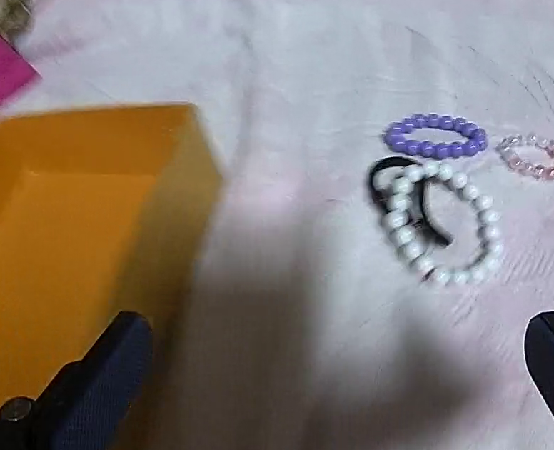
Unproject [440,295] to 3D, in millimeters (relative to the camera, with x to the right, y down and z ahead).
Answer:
(79, 36, 203)

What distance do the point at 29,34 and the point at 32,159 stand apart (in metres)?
0.39

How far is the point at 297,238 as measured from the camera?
24.1 centimetres

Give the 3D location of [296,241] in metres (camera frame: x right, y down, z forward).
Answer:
(0.011, 0.009, 0.240)

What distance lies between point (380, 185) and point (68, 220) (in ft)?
0.70

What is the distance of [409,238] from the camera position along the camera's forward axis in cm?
22.4

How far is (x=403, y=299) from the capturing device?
8.12 inches

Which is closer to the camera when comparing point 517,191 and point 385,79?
point 517,191

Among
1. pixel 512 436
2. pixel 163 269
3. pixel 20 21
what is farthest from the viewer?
pixel 20 21

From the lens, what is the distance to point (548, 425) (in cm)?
15.1

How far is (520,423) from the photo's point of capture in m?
0.16

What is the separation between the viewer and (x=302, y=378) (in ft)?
0.63

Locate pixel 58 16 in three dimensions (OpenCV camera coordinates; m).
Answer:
(-0.345, -0.304, 0.554)

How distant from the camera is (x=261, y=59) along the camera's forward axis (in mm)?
377

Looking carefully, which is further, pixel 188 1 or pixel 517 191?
pixel 188 1

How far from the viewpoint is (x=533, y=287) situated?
0.19 m

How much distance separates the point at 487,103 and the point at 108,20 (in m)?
0.51

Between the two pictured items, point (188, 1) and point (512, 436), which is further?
point (188, 1)

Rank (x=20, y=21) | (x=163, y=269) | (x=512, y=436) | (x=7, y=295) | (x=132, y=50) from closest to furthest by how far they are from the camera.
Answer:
(x=512, y=436)
(x=163, y=269)
(x=7, y=295)
(x=132, y=50)
(x=20, y=21)

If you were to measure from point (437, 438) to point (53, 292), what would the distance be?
9.14 inches

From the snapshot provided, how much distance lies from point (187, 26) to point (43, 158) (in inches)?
10.40

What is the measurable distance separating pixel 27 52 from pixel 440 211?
64.9cm

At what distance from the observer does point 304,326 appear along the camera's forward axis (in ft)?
0.69
